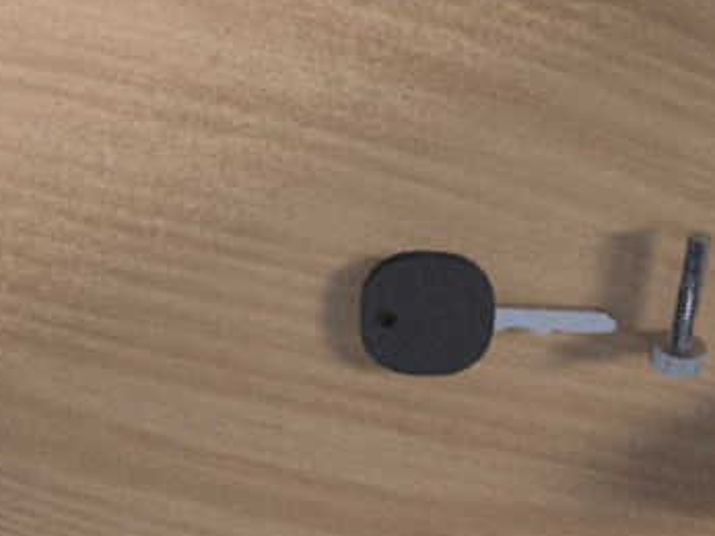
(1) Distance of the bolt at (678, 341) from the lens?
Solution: About 14.9 cm from the camera.
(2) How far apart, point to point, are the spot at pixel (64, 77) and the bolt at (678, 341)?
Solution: Just about 13.1 cm.
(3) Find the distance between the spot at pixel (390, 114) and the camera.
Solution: It's about 14.0 cm away.
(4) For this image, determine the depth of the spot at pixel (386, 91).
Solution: About 13.8 cm.
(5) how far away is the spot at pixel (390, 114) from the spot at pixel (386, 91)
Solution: Around 0.4 cm, point to point.
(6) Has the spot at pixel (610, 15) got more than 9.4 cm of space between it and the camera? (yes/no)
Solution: yes
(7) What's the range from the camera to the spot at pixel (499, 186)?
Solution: Looks like 14.5 cm.
